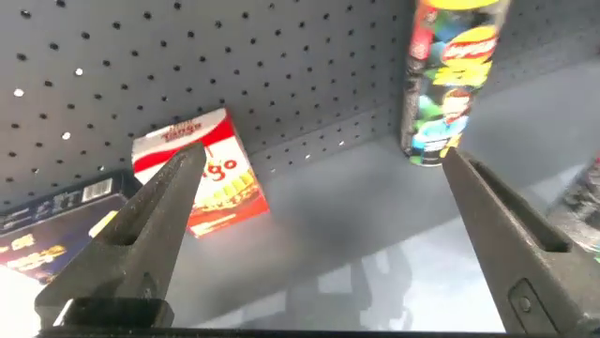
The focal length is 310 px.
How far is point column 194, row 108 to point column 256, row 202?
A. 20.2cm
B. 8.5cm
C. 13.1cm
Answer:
C
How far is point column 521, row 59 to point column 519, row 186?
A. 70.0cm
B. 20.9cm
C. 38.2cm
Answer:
B
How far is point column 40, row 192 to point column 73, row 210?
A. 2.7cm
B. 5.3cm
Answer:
B
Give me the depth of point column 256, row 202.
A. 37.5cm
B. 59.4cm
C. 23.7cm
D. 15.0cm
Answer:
A
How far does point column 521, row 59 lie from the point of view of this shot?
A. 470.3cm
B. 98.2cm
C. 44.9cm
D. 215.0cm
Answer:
C
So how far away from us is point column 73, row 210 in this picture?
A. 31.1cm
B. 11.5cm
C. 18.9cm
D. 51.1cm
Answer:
A
